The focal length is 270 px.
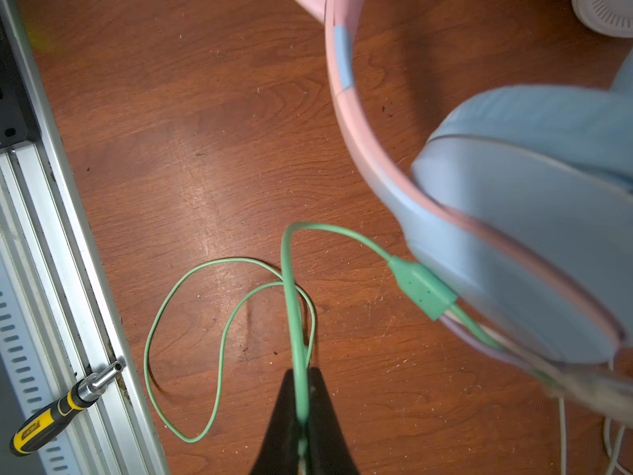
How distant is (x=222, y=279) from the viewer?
0.259 meters

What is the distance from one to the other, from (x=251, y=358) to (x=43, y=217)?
0.244 metres

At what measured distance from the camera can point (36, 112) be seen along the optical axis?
23.4 cm

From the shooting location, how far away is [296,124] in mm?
239

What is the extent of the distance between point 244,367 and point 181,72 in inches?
10.71

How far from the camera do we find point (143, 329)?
26.6 cm

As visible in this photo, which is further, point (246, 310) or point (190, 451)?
point (190, 451)

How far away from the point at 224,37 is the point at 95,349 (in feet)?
1.036

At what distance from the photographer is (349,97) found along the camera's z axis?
3.96 inches

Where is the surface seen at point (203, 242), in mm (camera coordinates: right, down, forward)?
(-111, 5, 254)

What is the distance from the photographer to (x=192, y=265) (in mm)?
257

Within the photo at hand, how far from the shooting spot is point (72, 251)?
254 mm

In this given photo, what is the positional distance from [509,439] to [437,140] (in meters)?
0.327

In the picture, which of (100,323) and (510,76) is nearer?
(510,76)

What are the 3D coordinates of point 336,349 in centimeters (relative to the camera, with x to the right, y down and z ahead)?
(1.9, 10.4, 26.9)

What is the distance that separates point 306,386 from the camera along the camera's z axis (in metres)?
0.081

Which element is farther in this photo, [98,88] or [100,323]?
[100,323]
